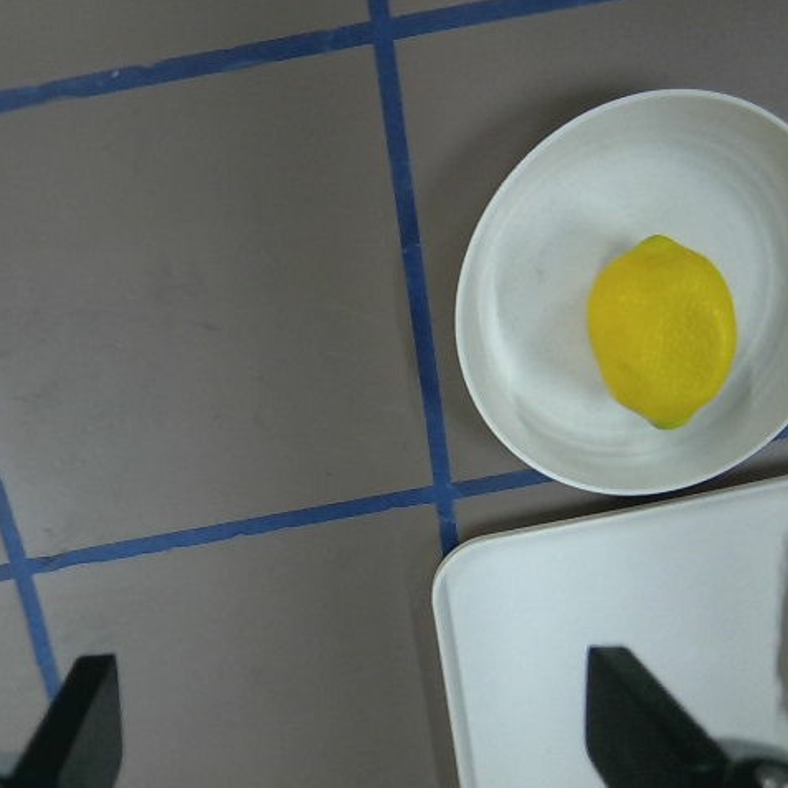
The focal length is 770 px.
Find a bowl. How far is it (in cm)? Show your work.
Pixel: (704, 169)
Opposite edges: (636, 94), (636, 494)
Size in the image = 494 - 94 = 400 px
Real size ~ 20.1 cm
Distance from the camera = focal length * real size / size in the image = 770 * 20.1 / 400 = 38.7 cm
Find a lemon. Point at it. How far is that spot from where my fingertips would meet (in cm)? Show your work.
Where the fingertips would meet: pixel (347, 668), depth ~ 16.0 cm
Lemon: pixel (659, 301), depth ~ 34.5 cm
Forward = object depth - fingertip depth = 34.5 - 16.0 = 18.5 cm
Right of the fingertips ~ 15.4 cm
Down from the fingertips ~ -9.8 cm
Straight-line distance = sqrt(forward**2 + right**2 + down**2) = sqrt(18.5**2 + 15.4**2 + (-9.8)**2) = 26.0 cm
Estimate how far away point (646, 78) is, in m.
0.37
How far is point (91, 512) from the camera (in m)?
0.42
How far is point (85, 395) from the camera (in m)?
0.41
